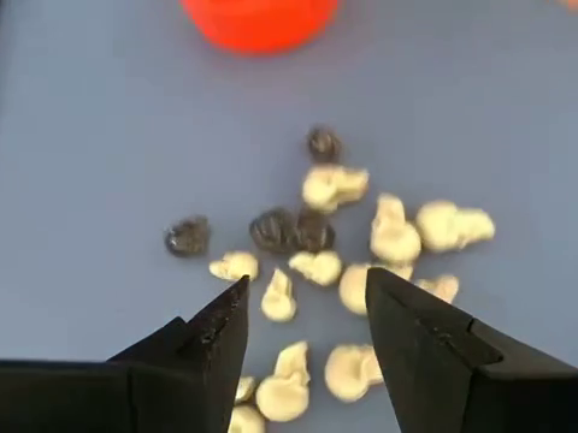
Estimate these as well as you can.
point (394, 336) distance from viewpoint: 87 millimeters.
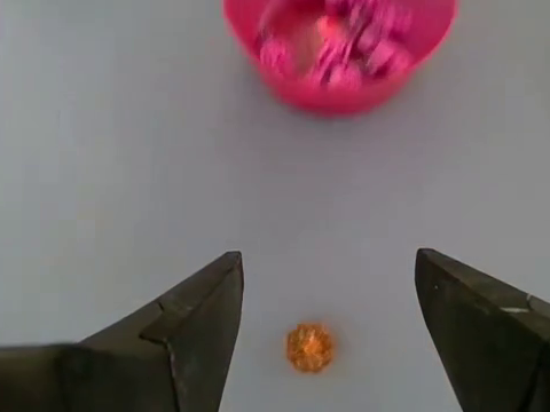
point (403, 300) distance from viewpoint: 188 millimeters.
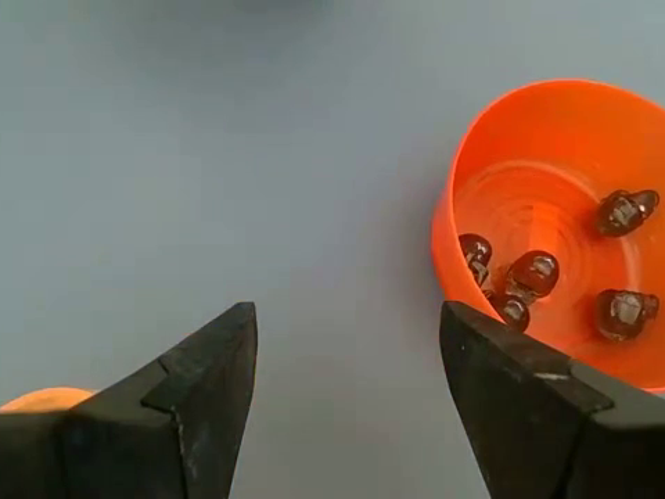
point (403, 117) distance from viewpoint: 217 millimeters.
